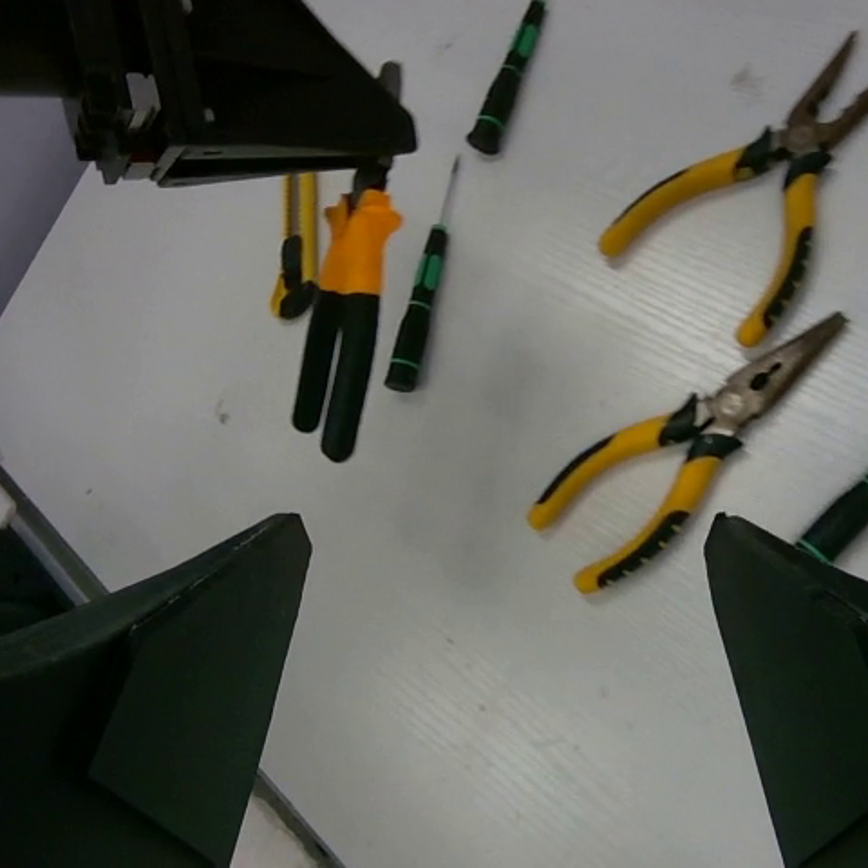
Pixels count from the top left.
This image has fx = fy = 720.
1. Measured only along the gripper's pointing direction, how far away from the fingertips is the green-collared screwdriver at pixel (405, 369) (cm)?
19 centimetres
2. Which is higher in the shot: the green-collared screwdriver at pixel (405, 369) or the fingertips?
the green-collared screwdriver at pixel (405, 369)
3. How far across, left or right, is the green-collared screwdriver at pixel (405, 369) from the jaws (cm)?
5 centimetres left
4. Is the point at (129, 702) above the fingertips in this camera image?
no
